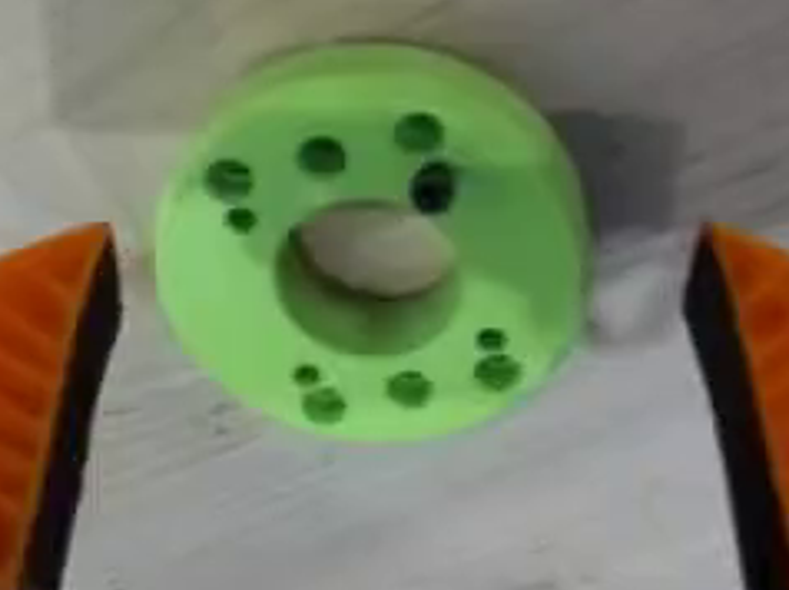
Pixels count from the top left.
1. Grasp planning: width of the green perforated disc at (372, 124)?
3.4 inches.
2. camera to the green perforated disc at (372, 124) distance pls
8.8 inches.
